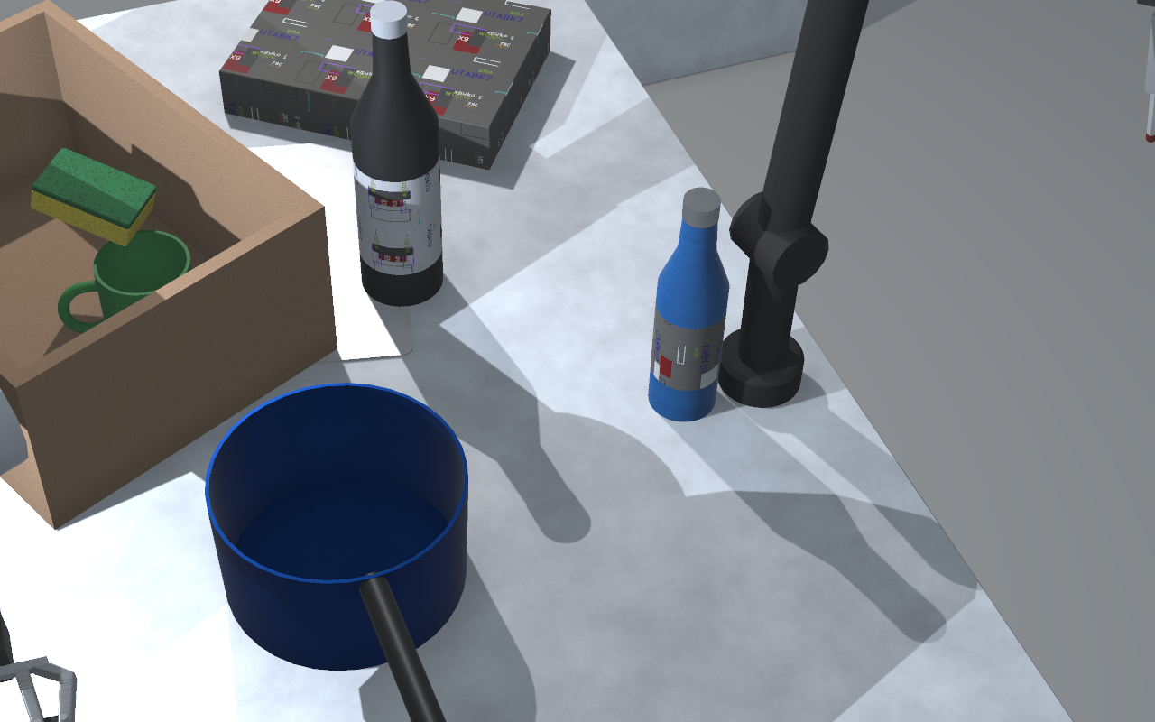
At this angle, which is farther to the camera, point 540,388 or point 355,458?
point 540,388

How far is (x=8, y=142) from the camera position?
70.12 inches

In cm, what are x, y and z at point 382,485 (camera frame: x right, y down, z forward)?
(-16.4, 10.4, 156.4)

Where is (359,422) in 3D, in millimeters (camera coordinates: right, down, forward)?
(-178, 50, 1520)

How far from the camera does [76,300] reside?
1703mm

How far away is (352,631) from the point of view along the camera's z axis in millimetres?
1401

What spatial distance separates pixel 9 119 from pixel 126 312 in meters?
0.407

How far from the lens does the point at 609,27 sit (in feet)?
10.476

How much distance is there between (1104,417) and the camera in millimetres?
2795

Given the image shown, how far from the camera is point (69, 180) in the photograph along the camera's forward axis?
1.624m

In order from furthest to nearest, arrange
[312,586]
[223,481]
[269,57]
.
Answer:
[269,57], [223,481], [312,586]

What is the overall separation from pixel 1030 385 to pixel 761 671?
4.930 ft

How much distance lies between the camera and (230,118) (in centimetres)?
189.9

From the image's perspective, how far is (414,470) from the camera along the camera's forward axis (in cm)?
153.9

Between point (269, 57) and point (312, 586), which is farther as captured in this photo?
point (269, 57)

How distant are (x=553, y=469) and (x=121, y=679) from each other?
395 millimetres

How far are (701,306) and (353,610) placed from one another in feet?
1.253
